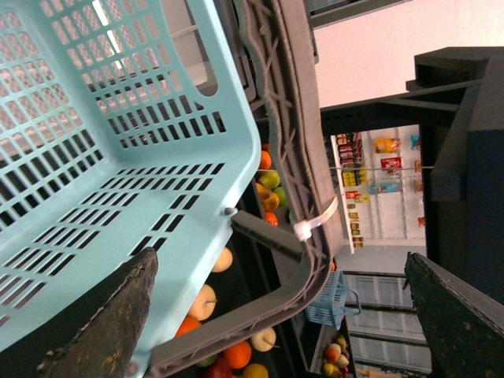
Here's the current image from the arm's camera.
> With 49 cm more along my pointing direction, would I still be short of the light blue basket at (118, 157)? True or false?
False.
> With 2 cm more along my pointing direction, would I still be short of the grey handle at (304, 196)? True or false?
True.
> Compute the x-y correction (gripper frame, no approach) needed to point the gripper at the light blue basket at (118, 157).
Shift 17.8 cm left and 9.3 cm down.
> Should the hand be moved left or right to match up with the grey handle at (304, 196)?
Right, that's it.
